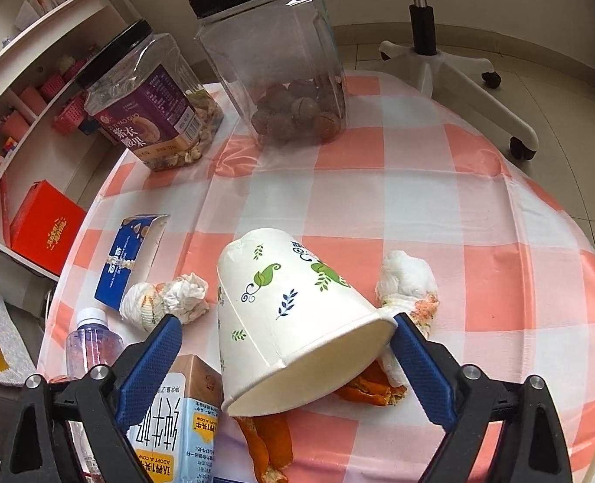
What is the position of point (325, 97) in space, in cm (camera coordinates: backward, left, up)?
(-19.6, -2.4, 11.8)

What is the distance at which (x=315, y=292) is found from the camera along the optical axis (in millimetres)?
101

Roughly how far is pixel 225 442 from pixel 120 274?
0.560 ft

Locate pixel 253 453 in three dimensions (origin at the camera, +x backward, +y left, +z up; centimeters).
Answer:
(-11.0, 2.3, -11.6)

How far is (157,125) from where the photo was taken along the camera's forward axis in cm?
21.6

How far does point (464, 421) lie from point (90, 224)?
1.435 feet

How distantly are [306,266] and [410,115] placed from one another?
0.619 ft

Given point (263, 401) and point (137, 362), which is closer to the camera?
point (137, 362)

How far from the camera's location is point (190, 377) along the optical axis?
0.422 ft

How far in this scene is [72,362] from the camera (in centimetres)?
13.9

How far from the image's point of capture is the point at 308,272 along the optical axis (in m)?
0.112

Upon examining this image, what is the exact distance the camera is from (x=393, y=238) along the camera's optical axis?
16.8 centimetres

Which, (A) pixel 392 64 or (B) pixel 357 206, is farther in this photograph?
(A) pixel 392 64

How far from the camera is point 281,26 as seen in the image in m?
0.135

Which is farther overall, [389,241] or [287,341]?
[389,241]

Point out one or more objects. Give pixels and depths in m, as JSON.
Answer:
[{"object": "tipped white paper cup", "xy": [286, 309], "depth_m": 0.097}, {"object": "plastic bottle", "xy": [91, 343], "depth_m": 0.150}, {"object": "milk carton", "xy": [178, 439], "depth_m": 0.099}, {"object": "blue carton", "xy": [135, 257], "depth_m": 0.209}]

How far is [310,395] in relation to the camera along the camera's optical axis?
11.1 cm

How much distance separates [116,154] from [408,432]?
1.401m
